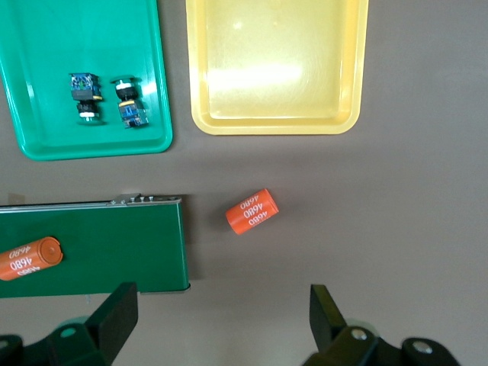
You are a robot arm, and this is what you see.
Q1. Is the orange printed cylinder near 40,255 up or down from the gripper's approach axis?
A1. Move down.

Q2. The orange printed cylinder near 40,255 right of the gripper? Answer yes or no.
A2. No

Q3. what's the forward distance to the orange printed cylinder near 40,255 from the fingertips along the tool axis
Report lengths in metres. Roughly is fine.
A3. 0.28 metres ahead.

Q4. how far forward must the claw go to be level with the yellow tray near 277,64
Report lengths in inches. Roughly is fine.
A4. 13 inches ahead.

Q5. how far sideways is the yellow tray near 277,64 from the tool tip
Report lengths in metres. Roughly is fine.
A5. Should be 0.06 metres to the right.

